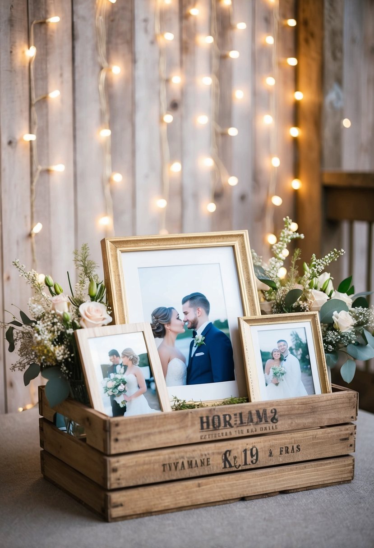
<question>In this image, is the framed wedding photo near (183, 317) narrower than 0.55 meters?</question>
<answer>Yes</answer>
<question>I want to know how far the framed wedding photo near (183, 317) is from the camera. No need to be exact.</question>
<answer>1.8 meters from the camera.</answer>
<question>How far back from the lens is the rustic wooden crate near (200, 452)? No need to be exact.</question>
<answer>Maybe 1.6 meters.</answer>
